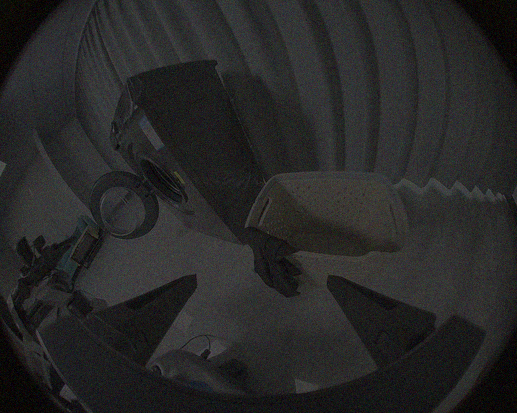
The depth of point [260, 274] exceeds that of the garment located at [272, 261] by 11 cm.
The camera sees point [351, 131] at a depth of 59 cm.
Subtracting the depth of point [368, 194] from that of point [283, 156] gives 46 cm.
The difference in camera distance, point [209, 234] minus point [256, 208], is 42 cm.
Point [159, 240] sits 109 cm from the camera.
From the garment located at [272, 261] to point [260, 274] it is 15 cm.
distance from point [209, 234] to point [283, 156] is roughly 67 cm
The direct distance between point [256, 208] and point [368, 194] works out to 36 cm.
